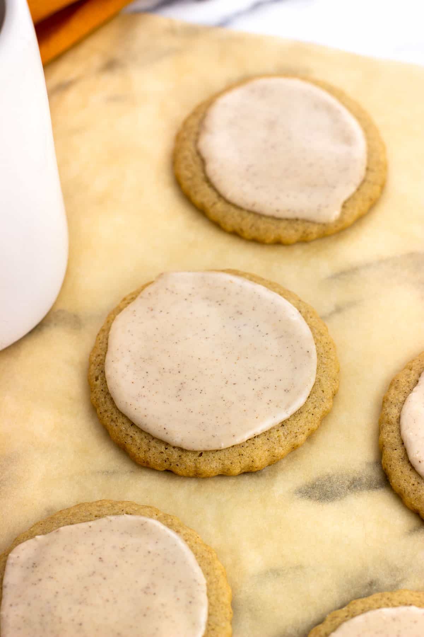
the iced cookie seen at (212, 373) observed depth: 27.4 centimetres.
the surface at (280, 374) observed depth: 27.5 centimetres.
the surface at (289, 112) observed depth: 33.1 centimetres.
